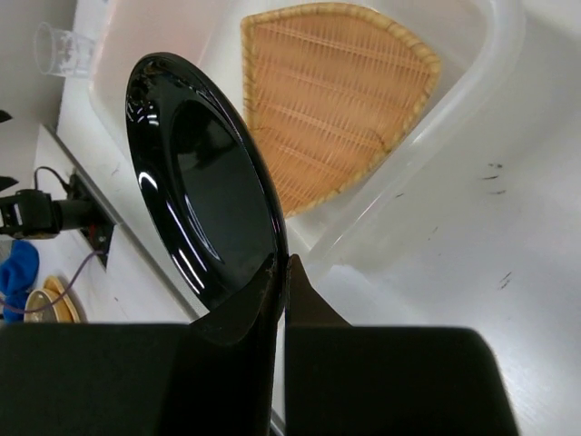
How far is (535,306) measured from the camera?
0.291 meters

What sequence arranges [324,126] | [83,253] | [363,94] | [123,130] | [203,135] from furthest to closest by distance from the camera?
[83,253] → [123,130] → [324,126] → [363,94] → [203,135]

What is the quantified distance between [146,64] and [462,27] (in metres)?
0.261

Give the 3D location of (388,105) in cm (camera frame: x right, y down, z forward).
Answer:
(8.0, -9.8, 31.7)

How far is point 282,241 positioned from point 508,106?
25.3 centimetres

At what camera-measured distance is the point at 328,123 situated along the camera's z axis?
36.5 centimetres

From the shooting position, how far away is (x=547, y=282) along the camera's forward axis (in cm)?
28.4

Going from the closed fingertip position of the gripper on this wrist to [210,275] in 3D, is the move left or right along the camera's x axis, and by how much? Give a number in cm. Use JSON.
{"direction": "left", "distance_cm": 4.8}

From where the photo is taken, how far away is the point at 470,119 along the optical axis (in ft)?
0.998

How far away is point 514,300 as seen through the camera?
0.300 metres

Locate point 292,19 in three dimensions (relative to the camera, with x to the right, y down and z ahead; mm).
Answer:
(-6, -198, 358)

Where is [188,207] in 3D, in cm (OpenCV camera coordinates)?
(-6.8, -0.5, 21.9)

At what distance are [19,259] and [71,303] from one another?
0.274m

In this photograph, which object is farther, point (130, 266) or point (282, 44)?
point (130, 266)

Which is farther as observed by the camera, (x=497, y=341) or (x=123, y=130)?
(x=123, y=130)

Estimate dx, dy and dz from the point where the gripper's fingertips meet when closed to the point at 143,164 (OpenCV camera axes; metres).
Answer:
(-0.090, -0.051, 0.072)

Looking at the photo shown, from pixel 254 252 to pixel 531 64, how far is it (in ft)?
0.863

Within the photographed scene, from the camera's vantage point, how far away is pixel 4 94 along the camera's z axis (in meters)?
0.755

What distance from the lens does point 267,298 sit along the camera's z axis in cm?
9.6

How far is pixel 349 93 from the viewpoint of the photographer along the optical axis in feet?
1.142

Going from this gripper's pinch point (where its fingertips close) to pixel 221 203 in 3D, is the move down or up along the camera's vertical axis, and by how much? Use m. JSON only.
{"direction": "up", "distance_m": 0.026}

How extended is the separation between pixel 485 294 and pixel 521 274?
35mm

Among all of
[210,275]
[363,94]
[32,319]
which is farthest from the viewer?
[32,319]

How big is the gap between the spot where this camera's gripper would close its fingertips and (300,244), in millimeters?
272

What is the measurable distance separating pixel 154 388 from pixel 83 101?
0.847 metres

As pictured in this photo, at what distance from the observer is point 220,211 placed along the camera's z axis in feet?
0.644

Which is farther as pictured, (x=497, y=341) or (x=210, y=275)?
(x=497, y=341)
